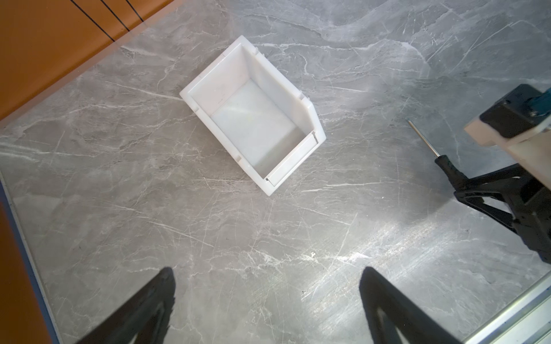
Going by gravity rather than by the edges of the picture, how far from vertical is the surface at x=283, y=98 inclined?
0 degrees

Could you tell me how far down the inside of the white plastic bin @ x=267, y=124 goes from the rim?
8 cm

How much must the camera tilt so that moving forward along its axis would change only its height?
9 degrees

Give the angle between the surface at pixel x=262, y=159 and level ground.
1 degree

